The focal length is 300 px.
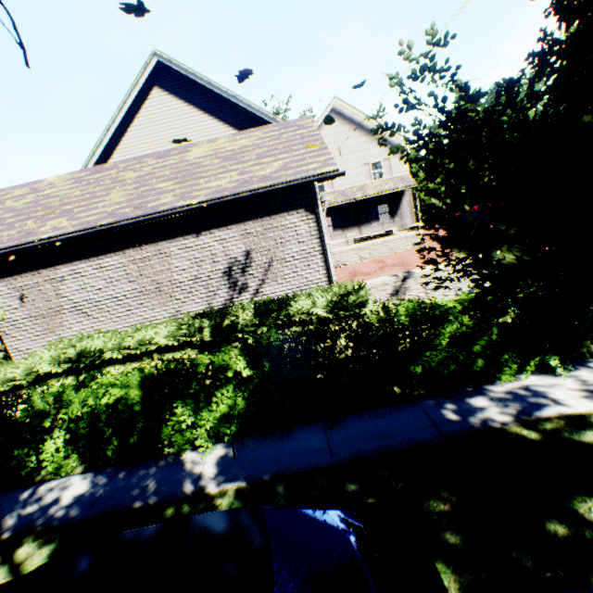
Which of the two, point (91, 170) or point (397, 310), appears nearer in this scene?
point (397, 310)

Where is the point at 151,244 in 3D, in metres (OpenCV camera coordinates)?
(-4.16, -1.50, 8.52)

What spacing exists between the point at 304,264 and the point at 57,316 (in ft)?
24.6

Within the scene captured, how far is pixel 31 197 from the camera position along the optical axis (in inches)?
384

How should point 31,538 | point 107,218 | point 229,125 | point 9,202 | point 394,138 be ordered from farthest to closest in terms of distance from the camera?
point 394,138 → point 229,125 → point 9,202 → point 107,218 → point 31,538

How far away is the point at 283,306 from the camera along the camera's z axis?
330 inches

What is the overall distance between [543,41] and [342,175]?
19.5 ft

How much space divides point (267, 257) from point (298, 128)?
4694 millimetres

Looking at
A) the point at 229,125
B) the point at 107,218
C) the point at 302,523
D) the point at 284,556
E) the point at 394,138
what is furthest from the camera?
the point at 394,138

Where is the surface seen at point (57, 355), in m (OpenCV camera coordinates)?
(-6.62, 1.63, 8.23)

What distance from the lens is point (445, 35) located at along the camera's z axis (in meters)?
2.19

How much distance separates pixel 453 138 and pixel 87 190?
10.6 meters

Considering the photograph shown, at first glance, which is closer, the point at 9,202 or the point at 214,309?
the point at 214,309

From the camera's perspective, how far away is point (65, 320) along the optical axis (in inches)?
351

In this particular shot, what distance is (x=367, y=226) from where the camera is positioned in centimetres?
2580

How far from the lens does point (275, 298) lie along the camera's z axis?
899 centimetres

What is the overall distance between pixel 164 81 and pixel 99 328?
492 inches

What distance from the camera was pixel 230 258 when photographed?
8.68m

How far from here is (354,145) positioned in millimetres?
24375

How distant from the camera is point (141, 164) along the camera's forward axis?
10023 mm

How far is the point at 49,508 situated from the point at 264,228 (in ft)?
24.1

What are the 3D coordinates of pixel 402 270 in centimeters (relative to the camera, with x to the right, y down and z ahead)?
(415, -103, 1159)

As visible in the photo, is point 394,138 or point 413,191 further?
point 413,191
